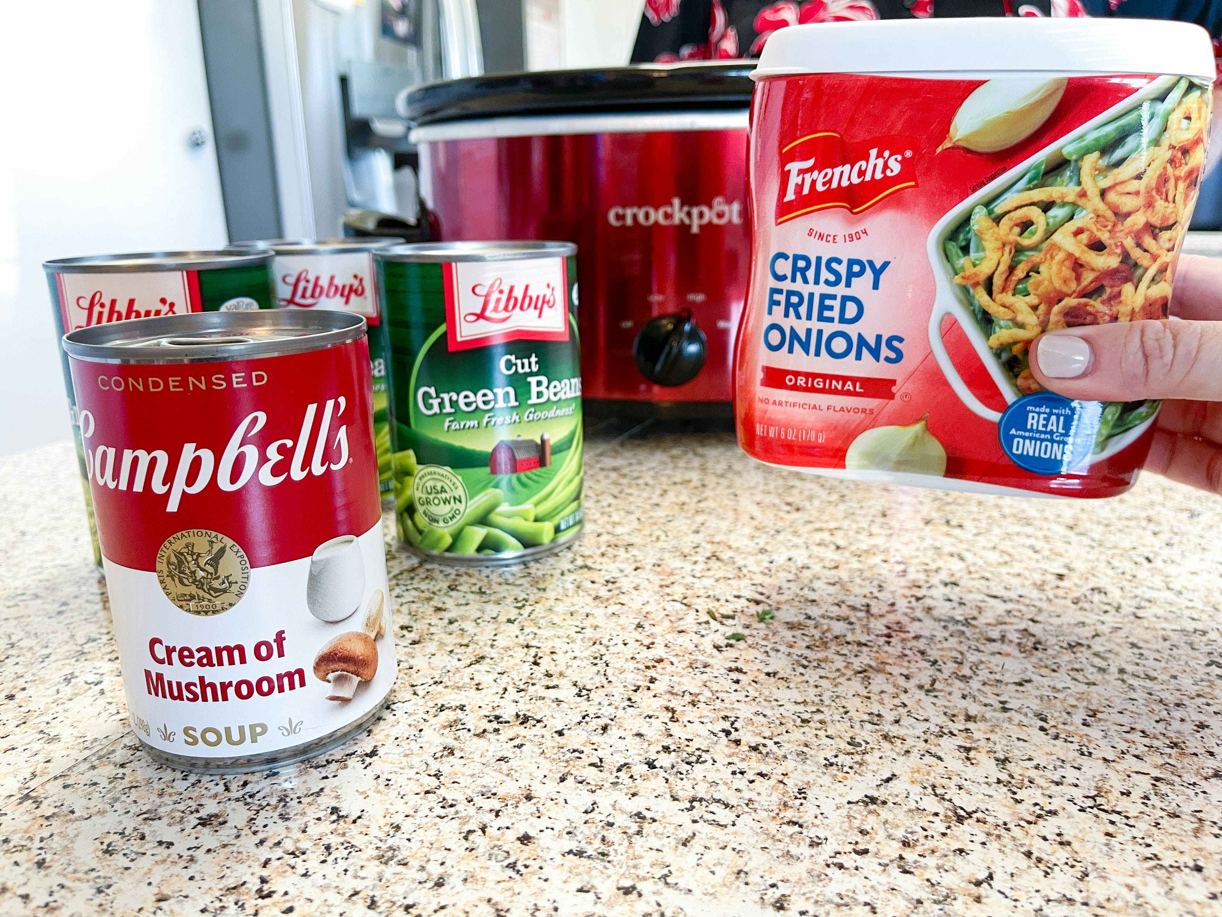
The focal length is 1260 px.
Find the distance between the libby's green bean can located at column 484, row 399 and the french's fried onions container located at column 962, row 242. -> 17.6cm
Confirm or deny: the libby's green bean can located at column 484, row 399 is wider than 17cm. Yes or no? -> no
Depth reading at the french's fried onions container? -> 37.9cm
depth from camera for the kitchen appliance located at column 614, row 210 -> 59.9cm
